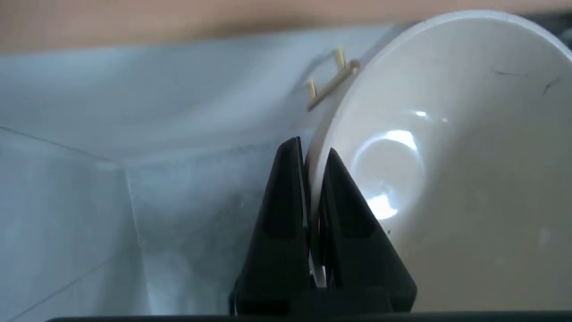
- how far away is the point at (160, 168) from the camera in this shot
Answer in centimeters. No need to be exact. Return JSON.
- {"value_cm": 88}
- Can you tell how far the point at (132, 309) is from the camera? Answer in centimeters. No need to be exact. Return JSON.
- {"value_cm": 75}
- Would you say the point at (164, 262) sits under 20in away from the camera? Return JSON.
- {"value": false}
